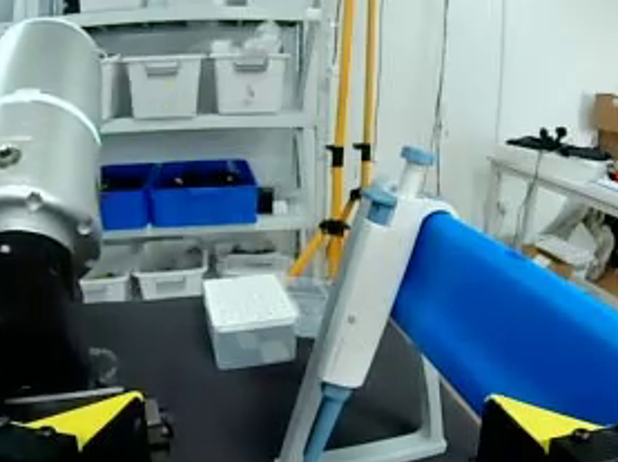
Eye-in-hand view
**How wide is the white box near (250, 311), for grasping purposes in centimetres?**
around 10.4 cm

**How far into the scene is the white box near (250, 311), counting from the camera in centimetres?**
around 56.7 cm

